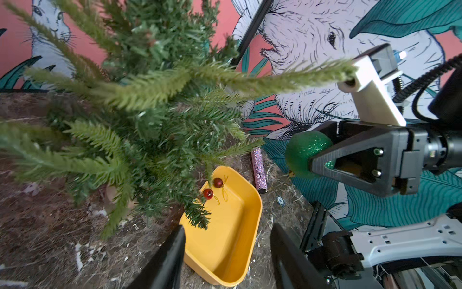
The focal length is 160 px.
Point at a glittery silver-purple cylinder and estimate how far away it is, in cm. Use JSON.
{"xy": [257, 160], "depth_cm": 63.2}
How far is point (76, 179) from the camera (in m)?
0.141
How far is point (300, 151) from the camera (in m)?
0.175
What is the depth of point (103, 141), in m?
0.136
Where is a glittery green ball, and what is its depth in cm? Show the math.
Pixel: (307, 142)
Edges: (295, 175), (316, 131)
Apparent size = sqrt((316 - 295)^2 + (175 - 131)^2) = 49 px
Physical size ≈ 5.2 cm
Distance = focal length * physical size / apparent size = 160 * 5.2 / 49 = 17.0 cm
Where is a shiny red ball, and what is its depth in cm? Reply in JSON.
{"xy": [207, 193], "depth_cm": 43.3}
